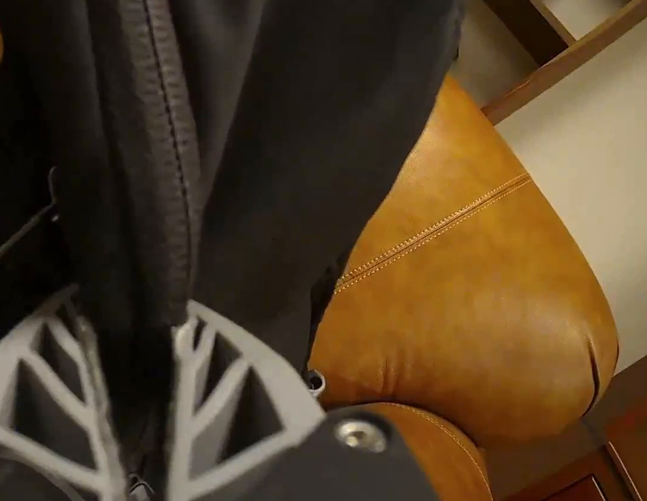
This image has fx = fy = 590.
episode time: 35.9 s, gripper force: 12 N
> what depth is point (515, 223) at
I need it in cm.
78
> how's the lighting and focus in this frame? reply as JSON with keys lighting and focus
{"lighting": "dim, warm indoor light", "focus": "slightly soft"}
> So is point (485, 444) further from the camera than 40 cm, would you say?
Yes
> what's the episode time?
The episode time is 35.9 s.
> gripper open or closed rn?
Open, fingers apart
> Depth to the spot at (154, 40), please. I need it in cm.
9
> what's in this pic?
A wrist-camera view of light grey gripper fingers up against dark fabric with a stitched seam, with a tan leather-look cushioned seat behind it.
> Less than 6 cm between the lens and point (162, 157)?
No
